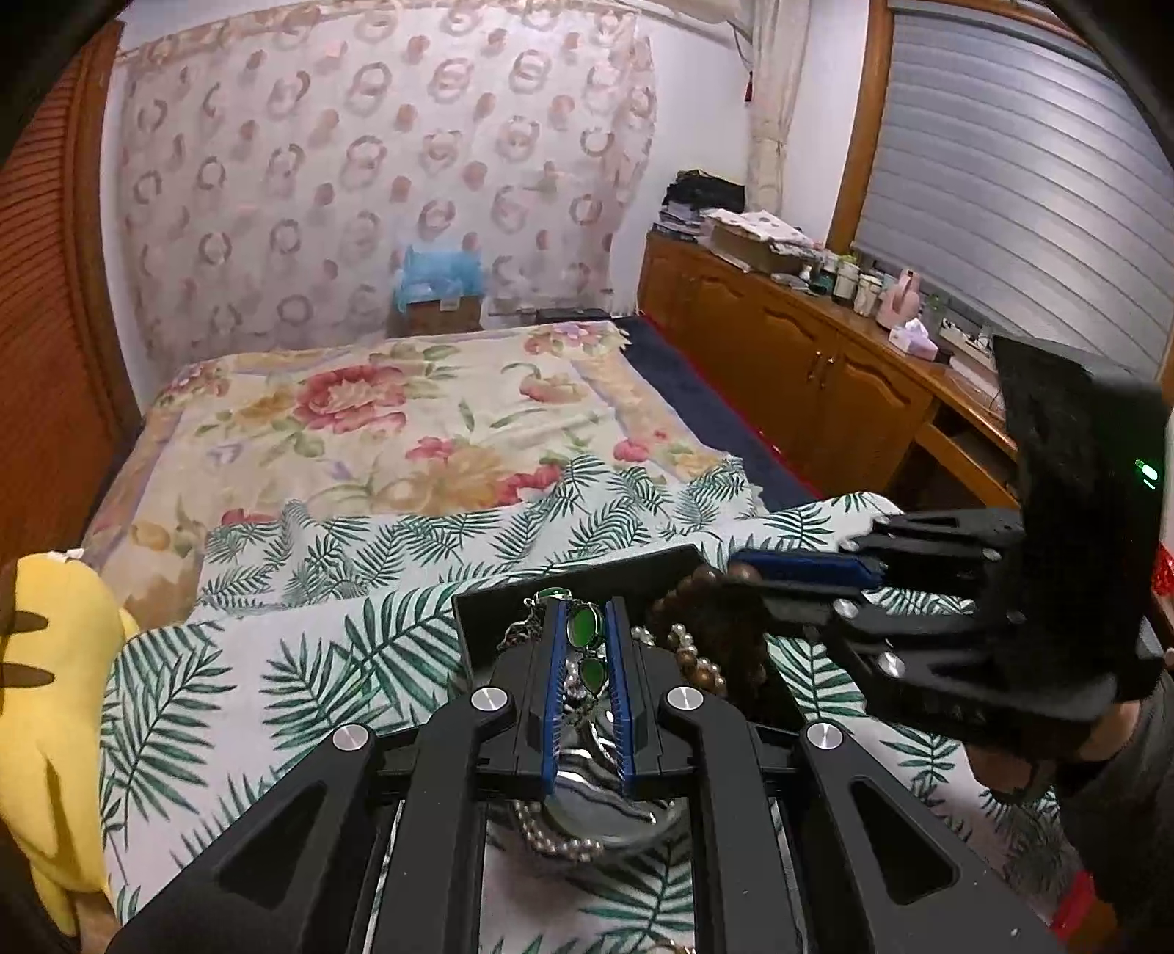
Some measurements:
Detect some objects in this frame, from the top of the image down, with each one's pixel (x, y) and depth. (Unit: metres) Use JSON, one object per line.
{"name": "cardboard box", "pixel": [726, 241], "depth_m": 1.524}
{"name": "blue plastic bag", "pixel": [428, 275], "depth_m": 1.601}
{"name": "wooden cabinet", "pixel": [660, 297], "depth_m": 1.974}
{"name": "pink bottle", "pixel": [900, 303], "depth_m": 1.137}
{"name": "cardboard box", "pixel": [461, 315], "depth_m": 1.601}
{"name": "black box", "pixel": [542, 315], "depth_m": 1.935}
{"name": "wooden cabinet", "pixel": [717, 319], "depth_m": 1.671}
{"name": "tissue box", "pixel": [916, 344], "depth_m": 1.038}
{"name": "wooden cabinet", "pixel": [789, 349], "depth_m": 1.388}
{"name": "wooden cabinet", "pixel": [870, 413], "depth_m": 1.155}
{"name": "floral bed", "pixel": [438, 425], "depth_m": 0.870}
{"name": "black box", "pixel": [483, 617], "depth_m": 0.200}

